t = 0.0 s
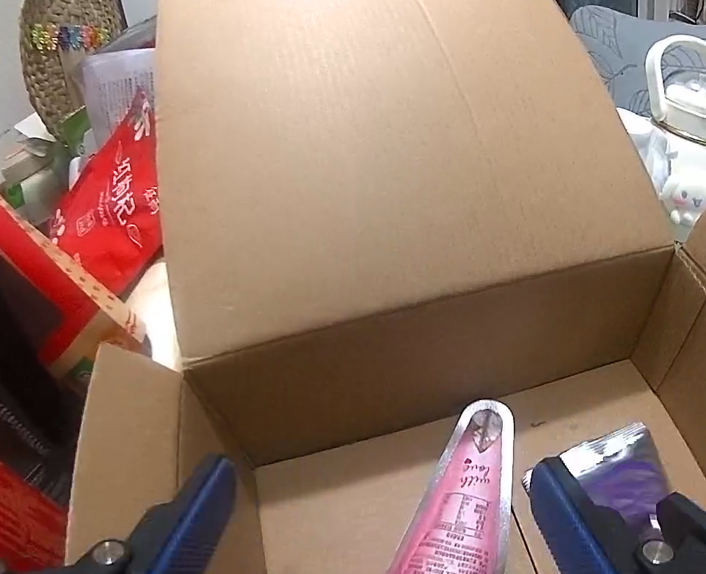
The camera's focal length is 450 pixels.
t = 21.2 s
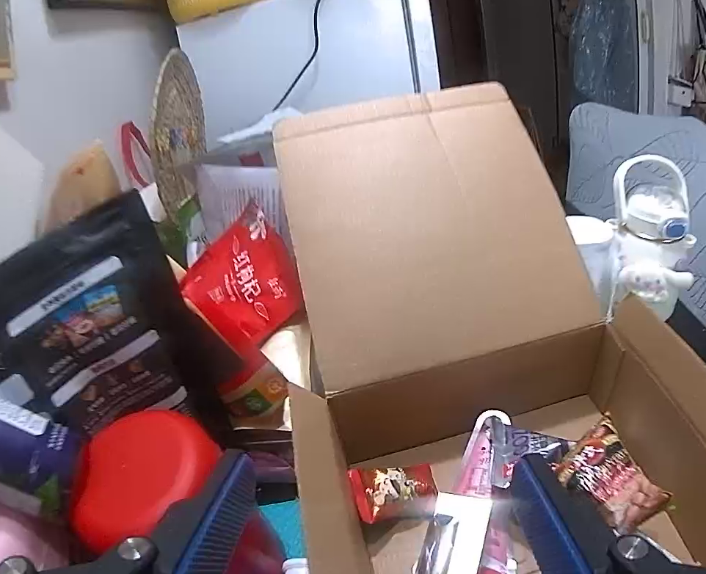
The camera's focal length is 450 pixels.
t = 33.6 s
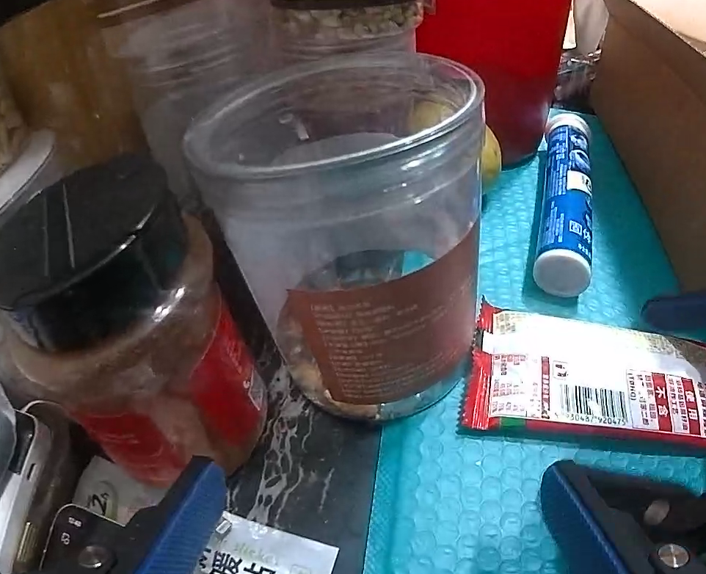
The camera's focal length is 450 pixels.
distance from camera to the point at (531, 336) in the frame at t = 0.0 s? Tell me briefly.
Depth: 20.0 cm.
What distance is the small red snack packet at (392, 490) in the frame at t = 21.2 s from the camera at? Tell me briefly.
Close to 29.1 cm.
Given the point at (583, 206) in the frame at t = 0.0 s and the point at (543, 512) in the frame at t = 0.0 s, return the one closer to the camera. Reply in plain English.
Should be the point at (543, 512) in the frame at t = 0.0 s.
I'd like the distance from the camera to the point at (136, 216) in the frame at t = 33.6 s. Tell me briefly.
Roughly 9.6 cm from the viewpoint.
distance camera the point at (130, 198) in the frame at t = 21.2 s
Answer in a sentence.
It's about 25.9 cm away.
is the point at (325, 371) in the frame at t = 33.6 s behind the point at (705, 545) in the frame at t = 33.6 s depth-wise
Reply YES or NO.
YES.
